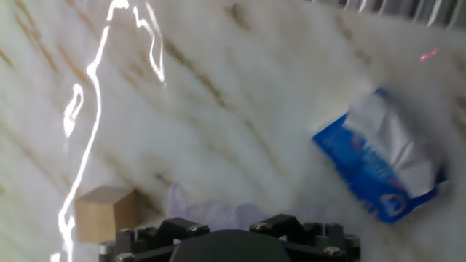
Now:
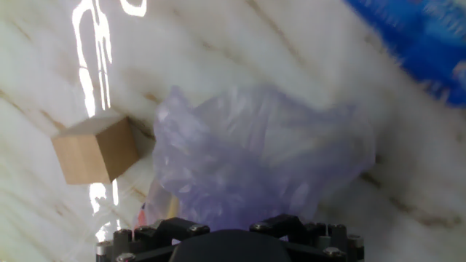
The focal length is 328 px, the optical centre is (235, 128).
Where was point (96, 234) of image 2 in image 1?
out of view
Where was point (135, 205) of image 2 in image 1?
hidden
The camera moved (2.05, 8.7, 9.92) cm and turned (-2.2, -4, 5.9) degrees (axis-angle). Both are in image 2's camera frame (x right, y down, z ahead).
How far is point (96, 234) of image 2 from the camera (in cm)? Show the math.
Match in image 1: out of view, so can't triangulate
Estimated depth ~ 40.8 cm
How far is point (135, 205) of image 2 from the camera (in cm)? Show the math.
Match in image 1: hidden, so can't triangulate
Estimated depth ~ 38.1 cm
